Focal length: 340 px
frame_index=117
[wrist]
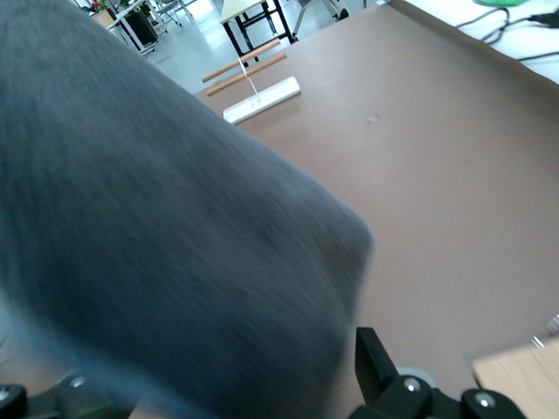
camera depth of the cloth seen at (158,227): 4.4 inches
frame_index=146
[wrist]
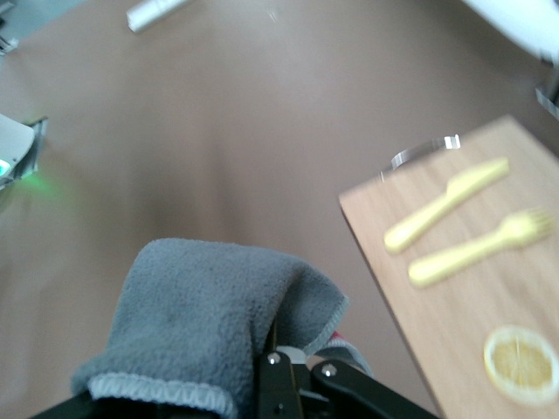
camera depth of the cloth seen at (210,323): 4.2 inches
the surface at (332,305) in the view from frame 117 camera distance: 5.8 inches
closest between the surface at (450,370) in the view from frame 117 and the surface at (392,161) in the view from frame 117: The surface at (450,370) in the view from frame 117
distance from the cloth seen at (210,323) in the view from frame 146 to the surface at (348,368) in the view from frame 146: 1.9 inches
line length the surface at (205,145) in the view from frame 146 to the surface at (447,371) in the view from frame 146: 19.1 inches
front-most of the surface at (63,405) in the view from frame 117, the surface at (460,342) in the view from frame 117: The surface at (63,405) in the view from frame 117
